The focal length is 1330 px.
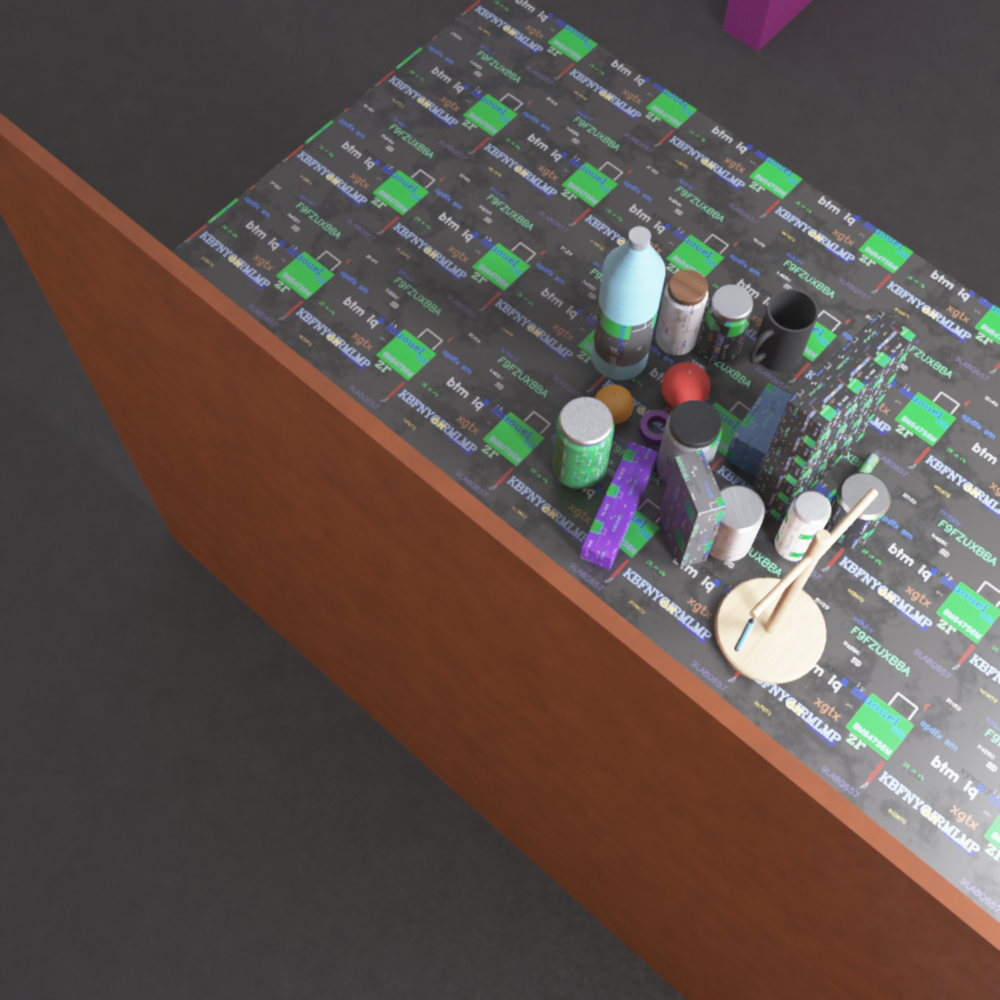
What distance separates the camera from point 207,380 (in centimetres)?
168.7

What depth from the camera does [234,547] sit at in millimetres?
2394

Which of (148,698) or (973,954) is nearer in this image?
(973,954)

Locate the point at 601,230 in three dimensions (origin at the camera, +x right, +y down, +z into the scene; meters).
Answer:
(0.168, -0.445, 2.192)

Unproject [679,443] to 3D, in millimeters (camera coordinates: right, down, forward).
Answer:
(253, -80, 1873)

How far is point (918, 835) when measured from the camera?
1770 mm

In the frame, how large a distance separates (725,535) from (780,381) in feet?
1.11

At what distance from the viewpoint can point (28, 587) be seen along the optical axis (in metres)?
2.78

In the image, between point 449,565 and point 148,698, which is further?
point 148,698

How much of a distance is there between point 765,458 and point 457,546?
0.60 metres

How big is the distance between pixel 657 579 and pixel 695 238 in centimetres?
61.3

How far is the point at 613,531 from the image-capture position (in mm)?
1914

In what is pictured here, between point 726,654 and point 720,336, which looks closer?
point 726,654

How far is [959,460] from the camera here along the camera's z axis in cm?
201.4

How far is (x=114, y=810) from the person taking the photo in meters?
2.58

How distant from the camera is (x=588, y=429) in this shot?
6.116 ft

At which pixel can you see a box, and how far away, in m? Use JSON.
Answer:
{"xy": [691, 508], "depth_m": 1.789}

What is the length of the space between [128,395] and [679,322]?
870 millimetres

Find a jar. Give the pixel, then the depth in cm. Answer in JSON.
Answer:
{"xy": [726, 323], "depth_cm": 198.6}
